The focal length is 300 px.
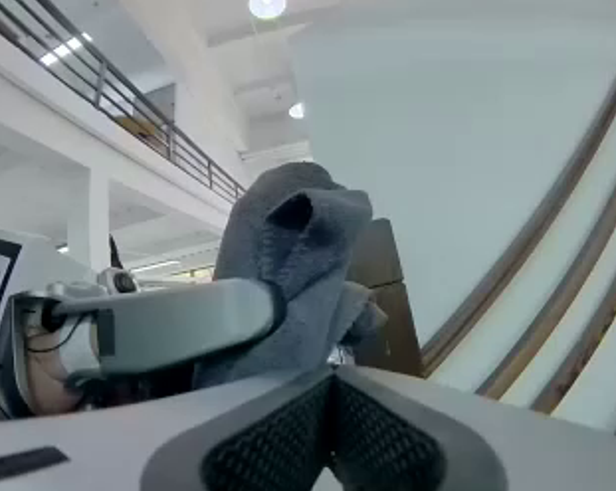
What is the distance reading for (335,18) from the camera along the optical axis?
935 mm

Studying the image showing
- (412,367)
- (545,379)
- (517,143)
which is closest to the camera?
(412,367)

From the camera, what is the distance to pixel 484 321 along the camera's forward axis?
29.99 inches

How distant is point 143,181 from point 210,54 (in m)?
3.927

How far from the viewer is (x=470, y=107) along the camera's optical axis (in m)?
0.830

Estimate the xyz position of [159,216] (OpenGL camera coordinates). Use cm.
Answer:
(-207.0, 37.7, -399.3)

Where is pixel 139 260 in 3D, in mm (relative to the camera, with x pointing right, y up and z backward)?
(-3249, -313, -5488)

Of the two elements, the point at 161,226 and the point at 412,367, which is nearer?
the point at 412,367

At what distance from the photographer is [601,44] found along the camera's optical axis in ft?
2.535

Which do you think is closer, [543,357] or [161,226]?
[543,357]

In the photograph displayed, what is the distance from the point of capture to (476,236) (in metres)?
0.785

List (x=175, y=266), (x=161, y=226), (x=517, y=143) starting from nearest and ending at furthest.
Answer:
(x=517, y=143)
(x=161, y=226)
(x=175, y=266)

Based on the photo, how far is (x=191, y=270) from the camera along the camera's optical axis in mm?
5509

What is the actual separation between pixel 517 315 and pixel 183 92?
5654mm

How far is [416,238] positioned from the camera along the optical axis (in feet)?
2.662

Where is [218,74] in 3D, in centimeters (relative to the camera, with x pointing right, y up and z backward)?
(-204.1, 372.5, -594.1)

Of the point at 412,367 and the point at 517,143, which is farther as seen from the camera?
the point at 517,143

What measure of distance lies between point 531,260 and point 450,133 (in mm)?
470

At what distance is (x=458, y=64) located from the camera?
0.852 meters

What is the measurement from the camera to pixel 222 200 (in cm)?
519.8

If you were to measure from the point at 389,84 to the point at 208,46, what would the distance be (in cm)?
598.5

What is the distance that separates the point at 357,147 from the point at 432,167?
0.238 metres

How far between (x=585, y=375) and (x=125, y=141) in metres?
3.595
